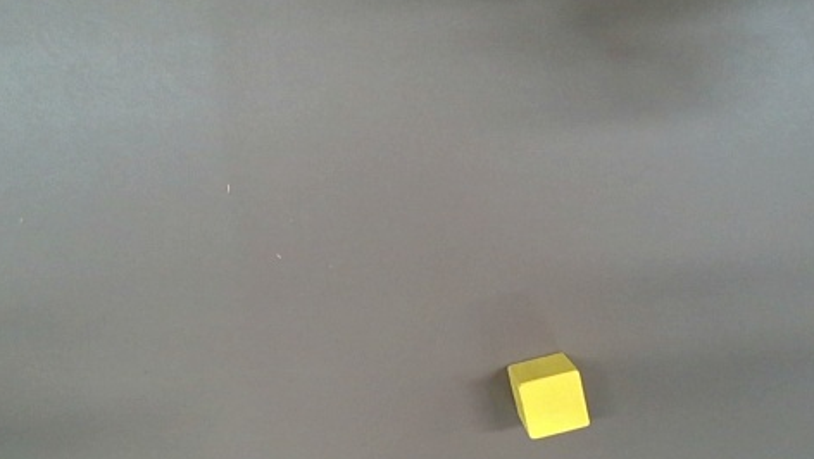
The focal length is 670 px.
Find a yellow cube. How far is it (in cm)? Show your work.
Pixel: (545, 385)
Edge pixels: (539, 357), (559, 432)
Size in the image = √((559 − 539)² + (432 − 357)²) = 78 px
True size ≈ 6.2 cm
Depth = focal length × true size / size in the image = 670 × 6.2 / 78 = 53.3 cm
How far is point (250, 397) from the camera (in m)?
0.574
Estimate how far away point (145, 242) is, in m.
0.544
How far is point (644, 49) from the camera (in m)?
0.509
